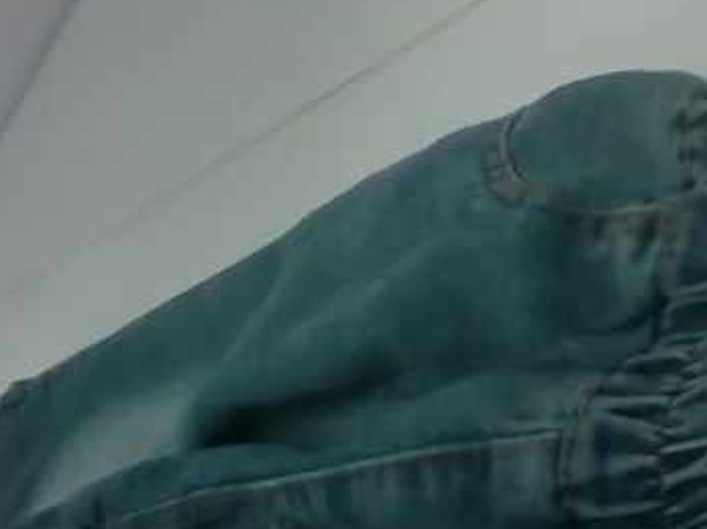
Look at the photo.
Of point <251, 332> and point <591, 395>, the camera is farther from point <251, 332>.
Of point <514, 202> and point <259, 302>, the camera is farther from point <259, 302>.
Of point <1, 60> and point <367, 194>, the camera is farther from point <1, 60>.
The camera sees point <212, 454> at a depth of 43 cm.
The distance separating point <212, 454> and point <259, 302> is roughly 10 cm.
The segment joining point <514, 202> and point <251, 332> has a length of 12 cm.
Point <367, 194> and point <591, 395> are 17 cm apart.
